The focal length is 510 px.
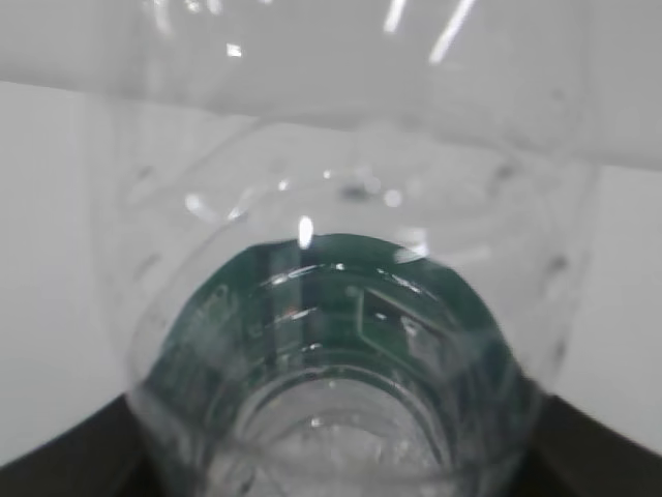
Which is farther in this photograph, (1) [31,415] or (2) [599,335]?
(2) [599,335]

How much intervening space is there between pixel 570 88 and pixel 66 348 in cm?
33.8

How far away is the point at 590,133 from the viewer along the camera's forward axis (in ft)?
1.199

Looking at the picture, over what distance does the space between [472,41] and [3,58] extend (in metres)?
0.353

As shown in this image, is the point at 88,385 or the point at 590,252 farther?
the point at 590,252

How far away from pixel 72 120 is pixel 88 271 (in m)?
0.162

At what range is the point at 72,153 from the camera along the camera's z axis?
0.311m

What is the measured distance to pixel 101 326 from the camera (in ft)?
0.672

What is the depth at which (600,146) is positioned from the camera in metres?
0.374

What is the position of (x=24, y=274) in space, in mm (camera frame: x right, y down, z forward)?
(-136, 19, 225)

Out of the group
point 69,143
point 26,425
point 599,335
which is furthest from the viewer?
point 69,143

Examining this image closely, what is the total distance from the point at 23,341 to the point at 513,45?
0.324 metres

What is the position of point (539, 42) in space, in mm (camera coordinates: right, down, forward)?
(135, -124, 337)

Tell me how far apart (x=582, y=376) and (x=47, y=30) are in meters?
0.412

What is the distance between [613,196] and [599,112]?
7.1cm

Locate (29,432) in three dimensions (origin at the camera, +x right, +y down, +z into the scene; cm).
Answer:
(-9.9, 6.6, 16.7)

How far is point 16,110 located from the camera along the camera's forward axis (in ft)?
1.145

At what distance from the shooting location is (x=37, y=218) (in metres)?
0.257

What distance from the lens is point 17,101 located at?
0.359m

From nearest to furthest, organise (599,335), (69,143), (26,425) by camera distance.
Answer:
(26,425)
(599,335)
(69,143)

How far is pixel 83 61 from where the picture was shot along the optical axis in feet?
1.277

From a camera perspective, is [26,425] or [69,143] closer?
[26,425]

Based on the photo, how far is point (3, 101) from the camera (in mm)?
357
